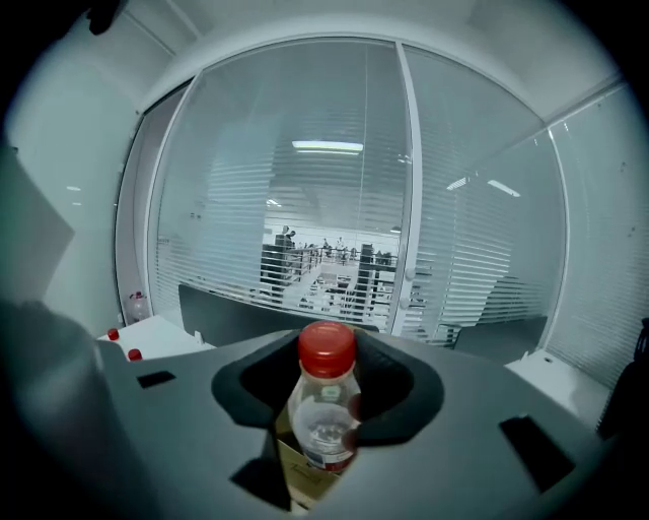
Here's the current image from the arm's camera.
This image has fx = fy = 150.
- I'd like to know how much farther point (258, 233) is than point (331, 345) from where the camera is. Tell me briefly.
- From the viewpoint, point (258, 233) is farther than point (331, 345) by approximately 44.8 cm.
- What's the distance from my viewpoint to point (249, 166)? Tell me briefly.
- The camera is separated from point (249, 166) by 50.8 cm.
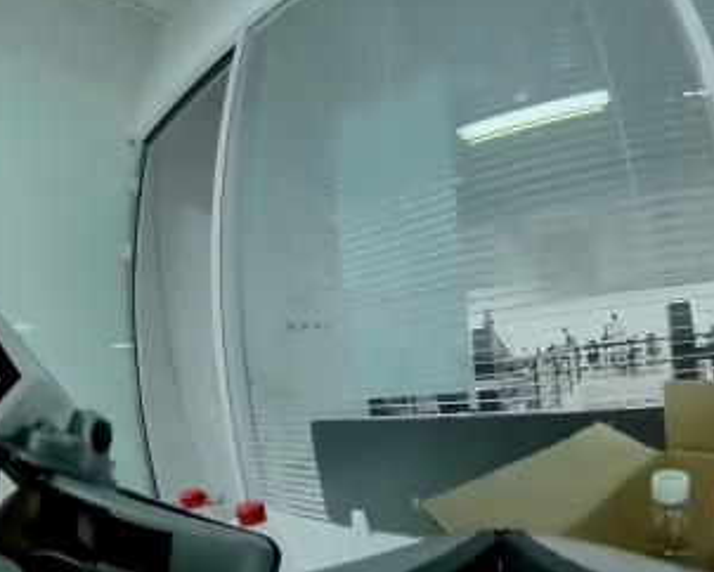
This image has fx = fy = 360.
- I'd like to know how much farther point (247, 499) is than point (689, 334) from where the camera is. Tell me briefly.
- From the viewpoint, point (247, 499) is farther than point (689, 334) by approximately 61.5 cm.
- What's the distance from my viewpoint to point (341, 254)? Tell me briefly.
- The camera is separated from point (341, 254) by 87.2 cm.
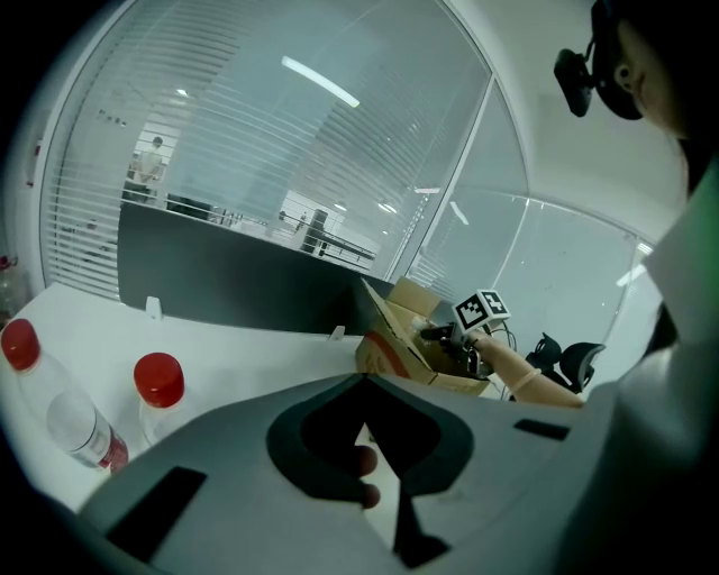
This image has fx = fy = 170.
- I'd like to know how much farther point (339, 356) is than point (248, 365) from where the camera is. Tell me briefly.
- From the viewpoint, point (339, 356) is farther than point (248, 365) by approximately 18.9 cm.
- What's the distance from my viewpoint to point (291, 231)? Tell me briefly.
- The camera is separated from point (291, 231) by 44.1 cm.
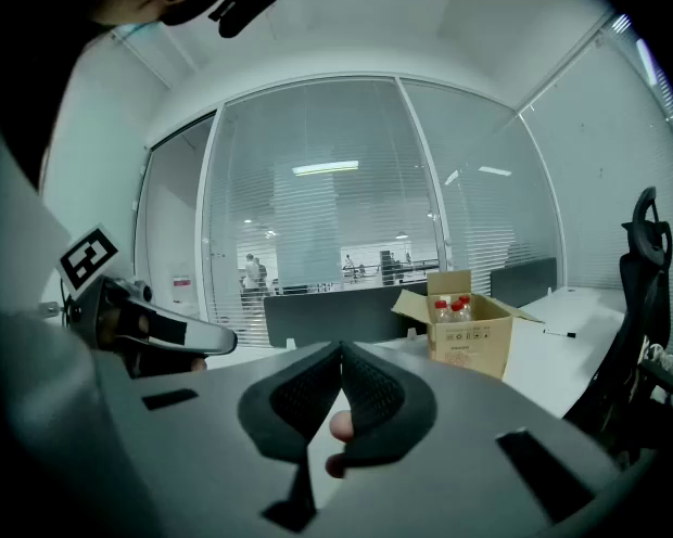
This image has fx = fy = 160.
- I'd like to know how much farther point (427, 161) is than point (449, 320) from where the camera is. Tell me briefly.
- From the viewpoint, point (427, 161) is farther than point (449, 320) by approximately 30.1 cm.
- What's the distance from my viewpoint to point (282, 156)? Tell me briefly.
- The camera is separated from point (282, 156) by 74.8 cm.
